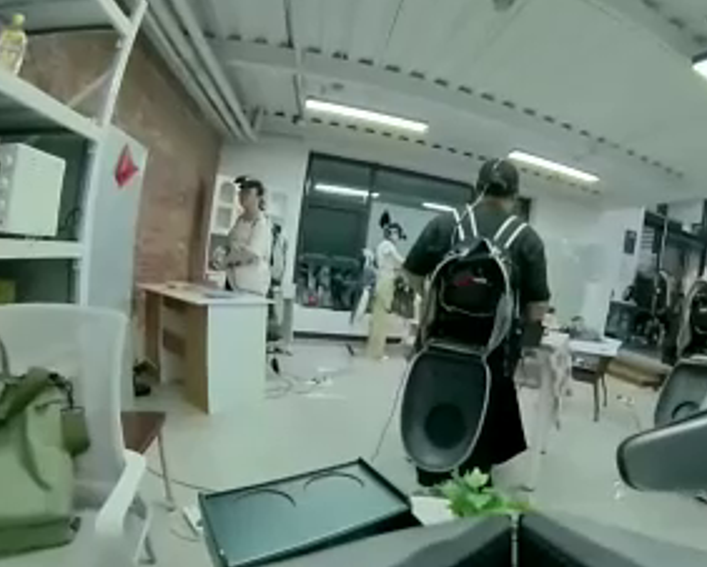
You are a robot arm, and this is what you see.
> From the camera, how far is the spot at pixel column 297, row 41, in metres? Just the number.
3.1
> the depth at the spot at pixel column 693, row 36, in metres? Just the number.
1.6
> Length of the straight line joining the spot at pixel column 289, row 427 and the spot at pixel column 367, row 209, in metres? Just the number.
3.1
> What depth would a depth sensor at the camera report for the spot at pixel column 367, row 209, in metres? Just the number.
4.8
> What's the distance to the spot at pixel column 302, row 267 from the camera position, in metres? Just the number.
4.9
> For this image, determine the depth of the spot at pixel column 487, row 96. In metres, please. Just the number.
3.4
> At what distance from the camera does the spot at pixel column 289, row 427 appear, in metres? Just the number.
2.4
